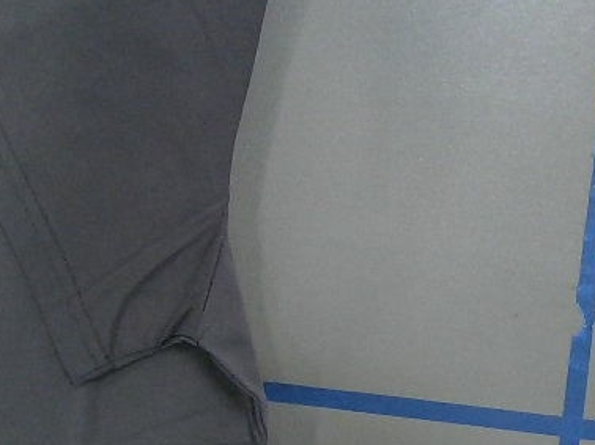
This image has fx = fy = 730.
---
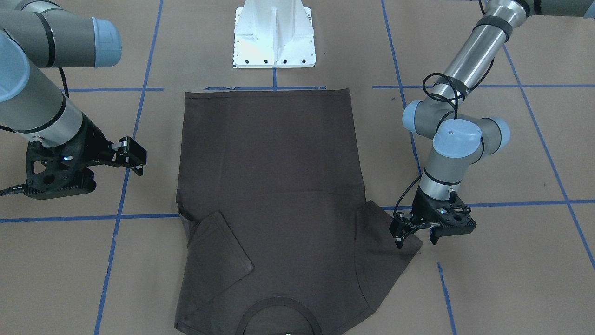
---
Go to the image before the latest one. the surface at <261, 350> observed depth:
14.3 inches.
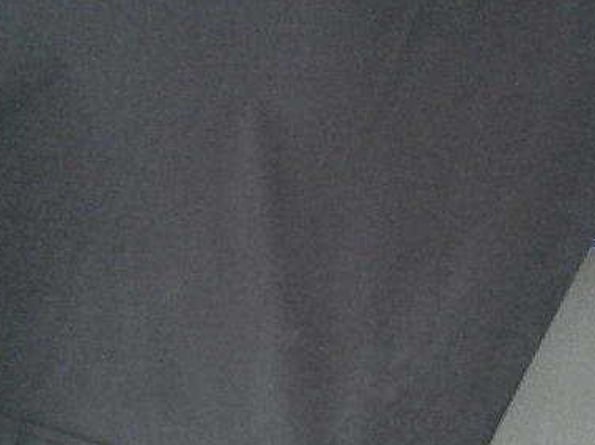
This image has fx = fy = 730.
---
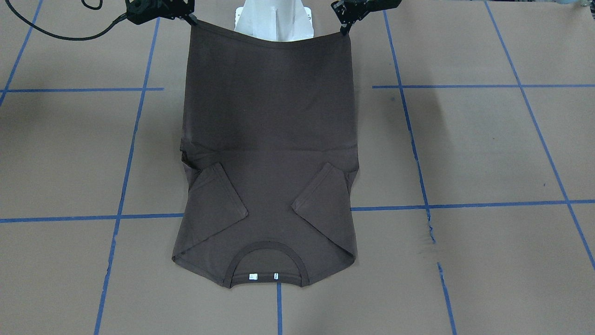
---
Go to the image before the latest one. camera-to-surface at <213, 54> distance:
14.3 inches.
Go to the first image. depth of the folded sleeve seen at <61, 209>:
14.7 inches.
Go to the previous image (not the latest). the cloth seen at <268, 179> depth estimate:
13.7 inches.
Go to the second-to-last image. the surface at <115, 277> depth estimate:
14.9 inches.
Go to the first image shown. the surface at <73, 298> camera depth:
14.5 inches.
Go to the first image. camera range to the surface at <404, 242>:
14.2 inches.
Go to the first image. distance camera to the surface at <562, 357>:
13.8 inches.
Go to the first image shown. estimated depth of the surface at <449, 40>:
14.4 inches.
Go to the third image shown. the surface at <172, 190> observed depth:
14.6 inches.
